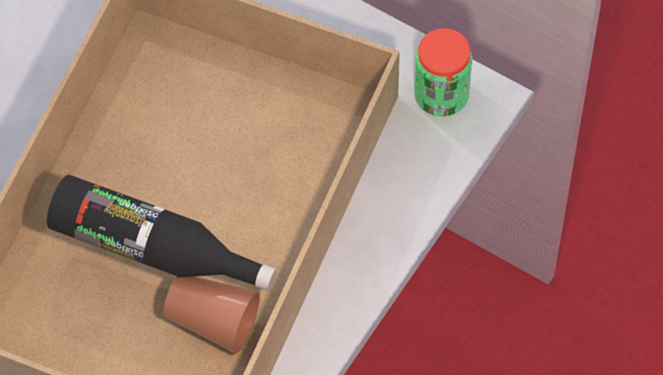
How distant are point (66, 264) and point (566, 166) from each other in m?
0.93

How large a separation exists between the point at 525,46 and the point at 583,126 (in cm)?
76.6

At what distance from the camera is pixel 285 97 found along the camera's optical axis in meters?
3.19

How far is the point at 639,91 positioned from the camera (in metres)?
4.20

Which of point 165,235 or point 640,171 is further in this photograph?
point 640,171

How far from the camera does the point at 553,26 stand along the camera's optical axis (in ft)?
10.93

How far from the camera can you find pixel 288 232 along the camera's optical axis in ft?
10.14

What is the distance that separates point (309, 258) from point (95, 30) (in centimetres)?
44.0

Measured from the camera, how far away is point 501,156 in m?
3.74

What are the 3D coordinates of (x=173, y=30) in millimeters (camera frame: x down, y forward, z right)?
(-221, 3244, -221)

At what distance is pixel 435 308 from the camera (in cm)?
399.5

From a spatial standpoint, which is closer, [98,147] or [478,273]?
[98,147]

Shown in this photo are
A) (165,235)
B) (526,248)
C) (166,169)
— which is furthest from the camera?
(526,248)

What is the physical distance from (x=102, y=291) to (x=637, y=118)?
4.687 ft

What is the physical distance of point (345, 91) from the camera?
3.19m

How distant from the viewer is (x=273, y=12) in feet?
10.23

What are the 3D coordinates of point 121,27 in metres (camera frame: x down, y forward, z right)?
(-0.223, 3.220, -0.292)
